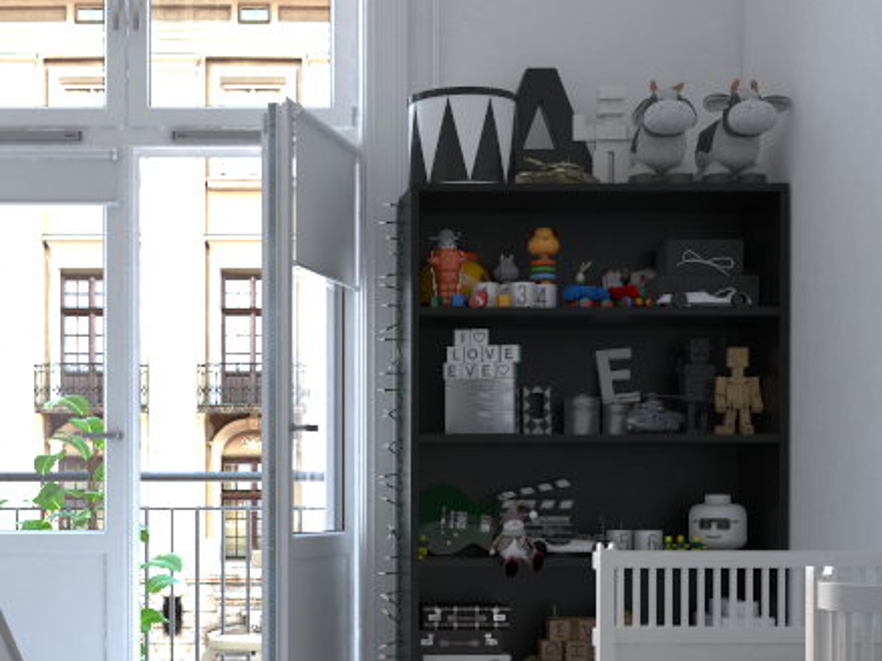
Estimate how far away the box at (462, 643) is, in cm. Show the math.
Edge pixels: (418, 641), (506, 641)
Actual size ~ 22.2 cm
Apparent size = 506 - 418 = 88 px
Focal length ~ 1790 px
Distance from the camera = focal length * actual size / apparent size = 1790 * 22.2 / 88 = 451.6 cm
